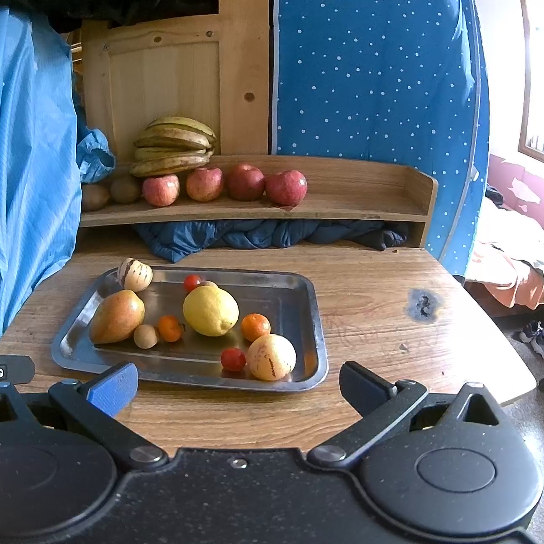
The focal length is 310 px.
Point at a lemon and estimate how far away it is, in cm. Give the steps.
Location: (211, 310)
Edges: (187, 294), (232, 327)
Size in pixels = √((232 − 187)² + (327 − 294)²) = 56 px
Real size ≈ 6.0 cm
Depth = focal length × real size / size in pixels = 310 × 6.0 / 56 = 33.2 cm
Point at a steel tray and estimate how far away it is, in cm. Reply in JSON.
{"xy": [302, 376], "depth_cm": 29.2}
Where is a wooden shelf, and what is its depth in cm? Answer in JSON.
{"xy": [360, 209], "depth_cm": 49.5}
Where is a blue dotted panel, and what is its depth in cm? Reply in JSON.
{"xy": [373, 105], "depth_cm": 46.6}
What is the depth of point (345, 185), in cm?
55.3
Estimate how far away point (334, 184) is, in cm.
55.2
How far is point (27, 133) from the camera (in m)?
0.326
